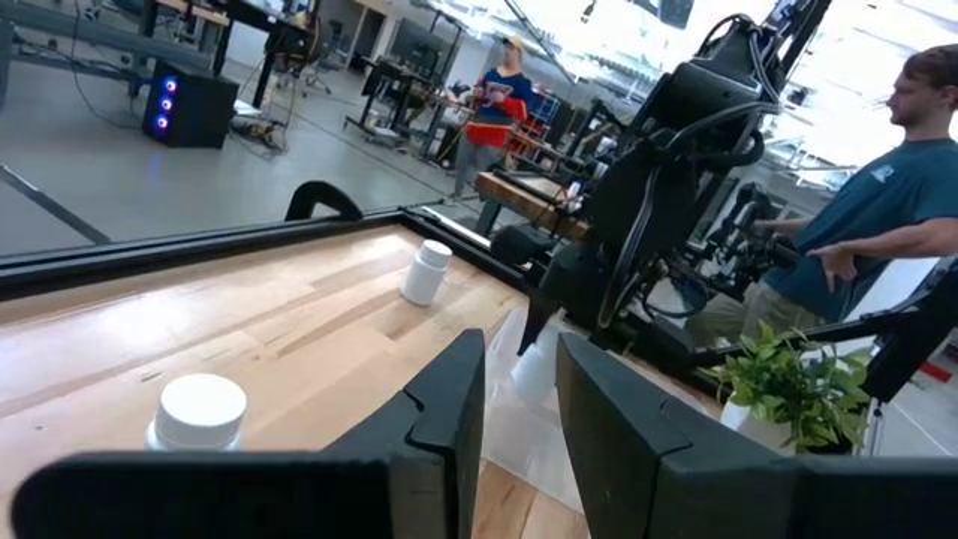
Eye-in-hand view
Prompt: What planar move lines the claw up with the bottle seen at (195, 425), no forward motion?
Response: left: 14.0 centimetres / down: 8.4 centimetres

Prompt: Robot, how far forward along the tool axis is the bottle seen at (195, 425) from your fingertips?
Response: ~8.4 centimetres

